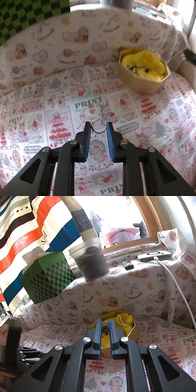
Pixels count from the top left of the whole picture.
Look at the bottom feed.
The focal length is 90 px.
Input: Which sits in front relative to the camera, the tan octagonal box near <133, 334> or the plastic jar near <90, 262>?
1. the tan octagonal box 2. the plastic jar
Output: 1.
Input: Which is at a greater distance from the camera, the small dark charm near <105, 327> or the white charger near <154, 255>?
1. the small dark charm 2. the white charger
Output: 2.
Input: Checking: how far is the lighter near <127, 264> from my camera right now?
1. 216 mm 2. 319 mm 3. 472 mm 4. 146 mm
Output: 1.
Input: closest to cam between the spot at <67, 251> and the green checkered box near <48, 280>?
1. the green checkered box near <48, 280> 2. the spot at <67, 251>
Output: 1.
